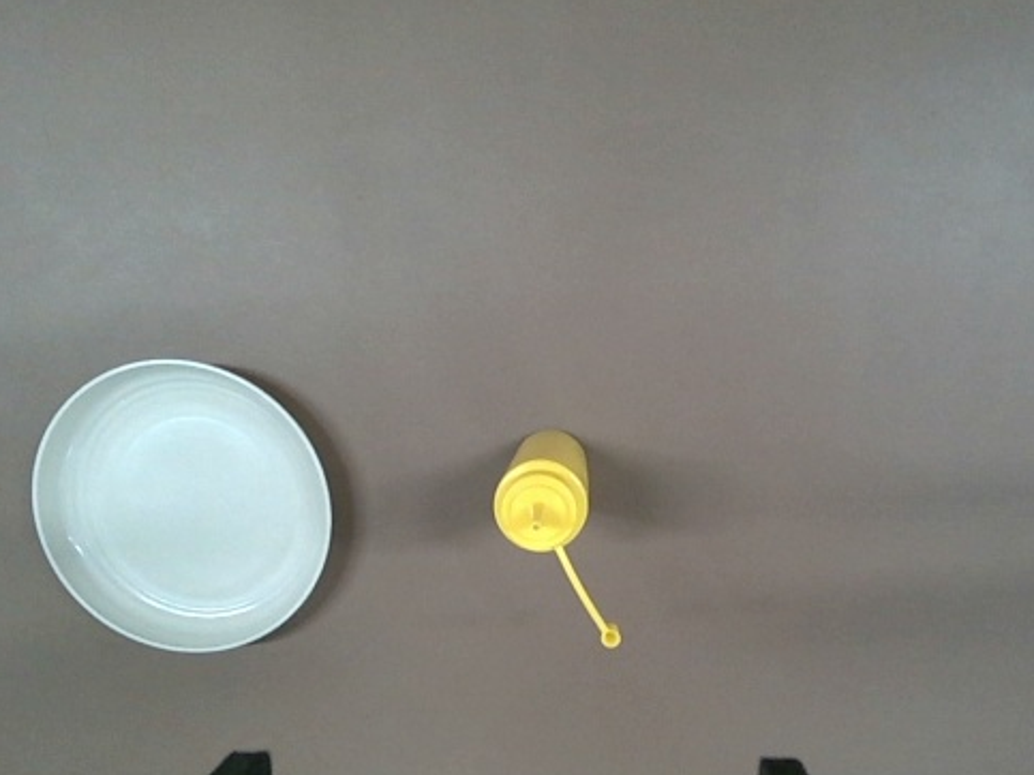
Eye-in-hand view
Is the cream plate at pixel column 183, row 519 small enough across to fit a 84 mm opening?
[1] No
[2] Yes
[1] No

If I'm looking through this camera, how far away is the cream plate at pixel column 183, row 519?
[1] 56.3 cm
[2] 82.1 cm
[1] 56.3 cm

